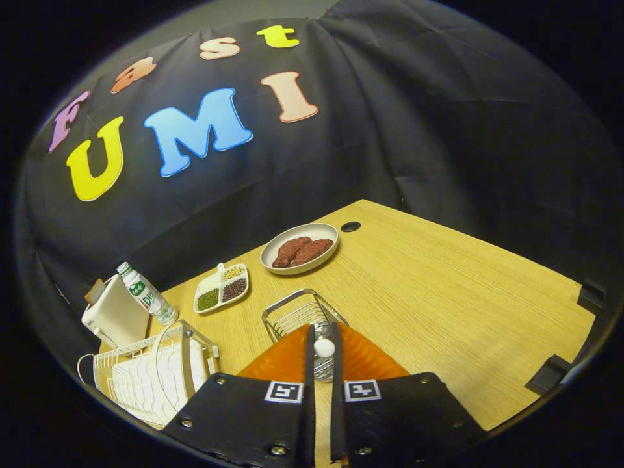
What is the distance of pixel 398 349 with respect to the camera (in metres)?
0.203

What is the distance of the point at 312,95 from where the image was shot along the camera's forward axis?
707 millimetres

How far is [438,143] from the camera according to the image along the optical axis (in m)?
0.603

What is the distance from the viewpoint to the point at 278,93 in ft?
2.159

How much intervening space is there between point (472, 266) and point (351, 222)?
38.7cm

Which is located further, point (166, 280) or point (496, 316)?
point (166, 280)

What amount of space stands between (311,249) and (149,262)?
0.617 m

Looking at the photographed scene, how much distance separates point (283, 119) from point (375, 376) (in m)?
0.864

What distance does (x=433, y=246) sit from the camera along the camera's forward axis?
37.0 cm

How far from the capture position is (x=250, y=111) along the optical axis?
642 millimetres

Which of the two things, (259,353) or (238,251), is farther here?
(238,251)

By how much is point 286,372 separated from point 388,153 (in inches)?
37.09

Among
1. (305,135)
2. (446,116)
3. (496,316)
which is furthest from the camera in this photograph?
(305,135)

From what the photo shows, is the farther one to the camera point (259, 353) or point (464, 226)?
point (464, 226)

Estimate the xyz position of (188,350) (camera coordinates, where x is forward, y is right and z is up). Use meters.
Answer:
(0.220, -0.180, -0.184)

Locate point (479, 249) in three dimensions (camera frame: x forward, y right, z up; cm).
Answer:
(30.0, 30.4, -2.9)

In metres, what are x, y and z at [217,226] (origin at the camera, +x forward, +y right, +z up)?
(0.705, -0.337, 0.033)

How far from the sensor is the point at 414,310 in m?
0.251

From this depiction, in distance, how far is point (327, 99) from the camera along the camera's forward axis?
732 mm

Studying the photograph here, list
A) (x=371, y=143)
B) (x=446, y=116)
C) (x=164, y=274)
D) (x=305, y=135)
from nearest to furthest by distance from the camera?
(x=446, y=116), (x=164, y=274), (x=305, y=135), (x=371, y=143)

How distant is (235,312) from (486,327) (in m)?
0.433

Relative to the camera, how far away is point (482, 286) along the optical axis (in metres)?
0.227

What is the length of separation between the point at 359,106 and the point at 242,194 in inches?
26.30
